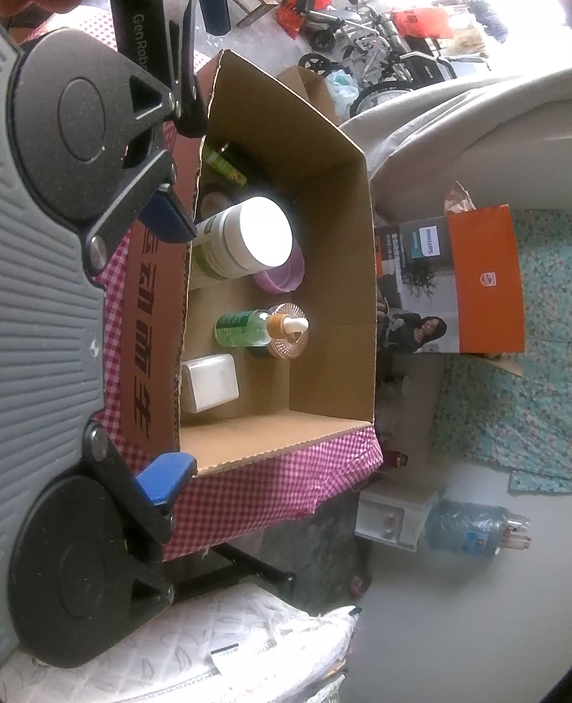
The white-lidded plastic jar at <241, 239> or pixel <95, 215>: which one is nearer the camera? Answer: pixel <95, 215>
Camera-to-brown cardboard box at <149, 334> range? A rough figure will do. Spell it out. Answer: eighteen centimetres
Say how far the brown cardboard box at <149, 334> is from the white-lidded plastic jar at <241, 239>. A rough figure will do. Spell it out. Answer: eight centimetres
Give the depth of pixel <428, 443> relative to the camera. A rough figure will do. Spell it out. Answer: one hundred thirty-seven centimetres
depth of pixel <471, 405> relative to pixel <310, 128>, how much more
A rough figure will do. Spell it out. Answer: one hundred centimetres
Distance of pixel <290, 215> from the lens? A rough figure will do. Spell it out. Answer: thirty-six centimetres
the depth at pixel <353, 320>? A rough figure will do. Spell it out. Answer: thirty-one centimetres
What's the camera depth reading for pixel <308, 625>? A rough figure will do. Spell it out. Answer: thirty-nine centimetres
